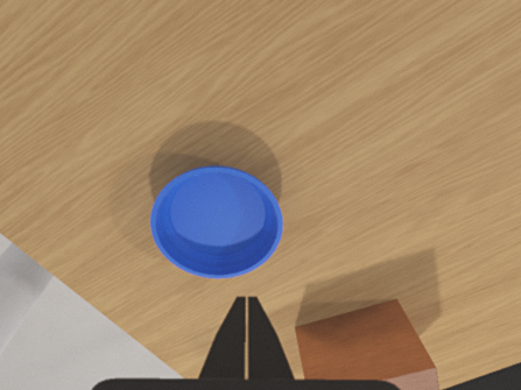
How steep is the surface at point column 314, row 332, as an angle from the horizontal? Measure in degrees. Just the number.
90
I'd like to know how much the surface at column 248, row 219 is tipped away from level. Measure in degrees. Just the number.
0
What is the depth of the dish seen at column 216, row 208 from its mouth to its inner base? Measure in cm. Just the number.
1.9
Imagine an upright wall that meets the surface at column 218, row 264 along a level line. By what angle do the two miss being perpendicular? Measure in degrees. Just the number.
66
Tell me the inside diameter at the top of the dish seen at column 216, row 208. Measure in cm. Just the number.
9.3
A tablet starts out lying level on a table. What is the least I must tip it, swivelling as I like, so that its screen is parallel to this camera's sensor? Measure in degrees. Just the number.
28
